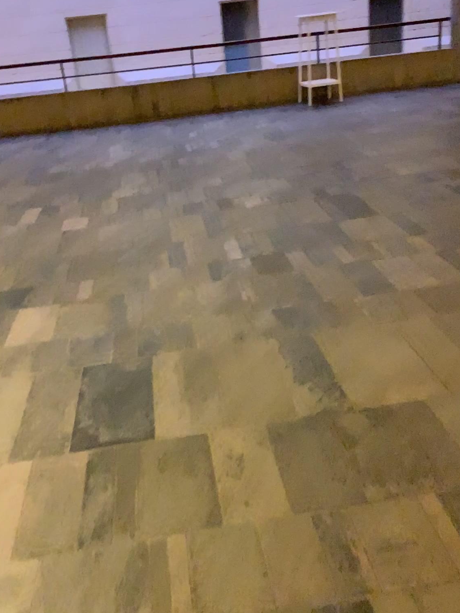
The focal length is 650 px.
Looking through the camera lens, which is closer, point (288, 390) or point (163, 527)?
point (163, 527)

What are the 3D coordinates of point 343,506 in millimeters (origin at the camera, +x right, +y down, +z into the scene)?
(328, 575, 1916)

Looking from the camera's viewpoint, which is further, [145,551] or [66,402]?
[66,402]

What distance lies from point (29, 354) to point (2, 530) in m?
1.16

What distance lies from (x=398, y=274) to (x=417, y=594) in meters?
1.98

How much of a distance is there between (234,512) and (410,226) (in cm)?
264

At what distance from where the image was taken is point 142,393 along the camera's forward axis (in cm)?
257

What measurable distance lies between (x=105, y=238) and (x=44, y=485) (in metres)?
2.60

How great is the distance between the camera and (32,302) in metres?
3.56

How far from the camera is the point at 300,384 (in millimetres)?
2531

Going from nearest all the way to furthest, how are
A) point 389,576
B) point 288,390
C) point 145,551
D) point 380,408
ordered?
point 389,576 → point 145,551 → point 380,408 → point 288,390

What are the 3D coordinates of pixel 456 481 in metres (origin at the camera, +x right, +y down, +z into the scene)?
(0.67, 0.52, 1.96)

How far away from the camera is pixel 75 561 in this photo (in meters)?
1.81

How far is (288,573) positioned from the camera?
172cm

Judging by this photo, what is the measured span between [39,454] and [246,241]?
2.21 m

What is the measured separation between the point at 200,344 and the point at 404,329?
0.89 m

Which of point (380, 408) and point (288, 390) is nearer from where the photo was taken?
point (380, 408)

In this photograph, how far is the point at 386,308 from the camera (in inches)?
119

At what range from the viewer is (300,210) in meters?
4.61

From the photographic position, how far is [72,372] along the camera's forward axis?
279 cm

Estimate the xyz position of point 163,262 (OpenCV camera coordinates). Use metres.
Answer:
(-0.40, -0.27, 3.92)

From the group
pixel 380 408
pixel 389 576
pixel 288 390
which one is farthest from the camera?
pixel 288 390

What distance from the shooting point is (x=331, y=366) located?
263 cm
